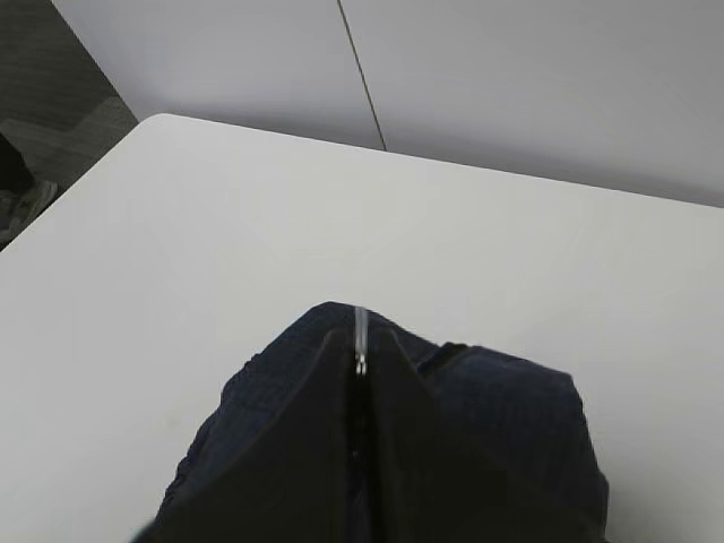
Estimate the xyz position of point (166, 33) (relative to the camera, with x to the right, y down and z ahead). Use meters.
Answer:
(-0.218, -0.241, 0.618)

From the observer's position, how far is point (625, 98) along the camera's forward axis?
0.409m

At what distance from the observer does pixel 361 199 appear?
0.529m

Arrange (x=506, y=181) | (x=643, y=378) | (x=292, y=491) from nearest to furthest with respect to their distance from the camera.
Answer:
(x=292, y=491) < (x=643, y=378) < (x=506, y=181)

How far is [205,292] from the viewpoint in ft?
1.657

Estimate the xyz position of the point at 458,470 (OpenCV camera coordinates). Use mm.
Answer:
(12, 27, 70)

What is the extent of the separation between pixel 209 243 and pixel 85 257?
14.4cm

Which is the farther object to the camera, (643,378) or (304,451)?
(643,378)

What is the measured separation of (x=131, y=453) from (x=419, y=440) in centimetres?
40.6

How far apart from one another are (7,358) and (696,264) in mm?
583

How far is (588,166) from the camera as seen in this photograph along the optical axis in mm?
481

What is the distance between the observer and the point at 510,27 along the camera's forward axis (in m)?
0.405

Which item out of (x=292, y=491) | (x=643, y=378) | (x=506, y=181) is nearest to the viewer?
(x=292, y=491)

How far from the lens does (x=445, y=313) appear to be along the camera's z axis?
42.5 centimetres

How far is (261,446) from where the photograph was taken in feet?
0.248

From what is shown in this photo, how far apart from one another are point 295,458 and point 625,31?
38.5 centimetres

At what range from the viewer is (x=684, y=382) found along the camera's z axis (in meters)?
0.346

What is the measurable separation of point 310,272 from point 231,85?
0.281 meters

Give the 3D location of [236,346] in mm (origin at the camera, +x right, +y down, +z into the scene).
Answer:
(-104, 78, 455)

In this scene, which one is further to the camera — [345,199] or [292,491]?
[345,199]

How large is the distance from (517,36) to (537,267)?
17.2 cm

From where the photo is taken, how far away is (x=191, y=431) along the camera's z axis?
416 millimetres
